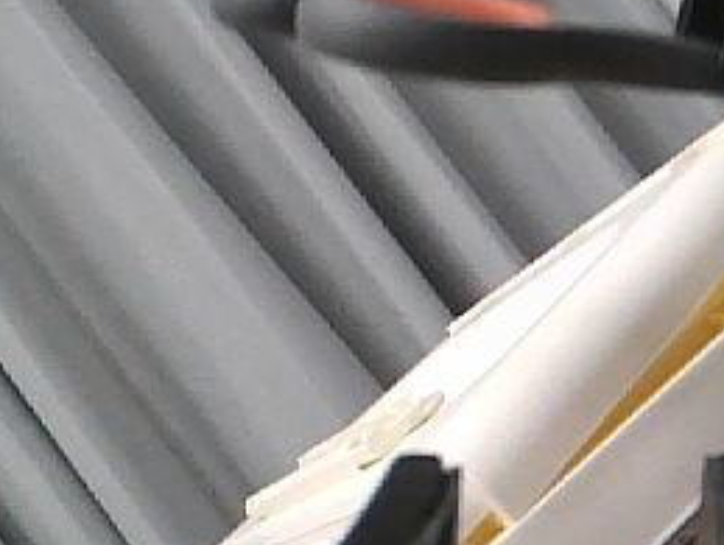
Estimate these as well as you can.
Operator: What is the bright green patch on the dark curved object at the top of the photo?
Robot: The patch on the dark curved object is orange-red rather than bright green.
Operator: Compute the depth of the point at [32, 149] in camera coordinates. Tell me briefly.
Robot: The point at [32, 149] appears at a camera distance of 855mm.
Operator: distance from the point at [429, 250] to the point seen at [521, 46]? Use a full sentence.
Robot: From the point at [429, 250] to the point seen at [521, 46] it is 709mm.
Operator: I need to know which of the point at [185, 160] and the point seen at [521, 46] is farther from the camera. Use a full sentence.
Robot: For the point at [185, 160] versus the point seen at [521, 46], the deeper object is the point at [185, 160].
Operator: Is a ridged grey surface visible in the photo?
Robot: Yes, a grey surface with diagonal ridges is visible.
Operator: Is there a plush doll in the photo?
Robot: No, there is no plush doll in the photo.
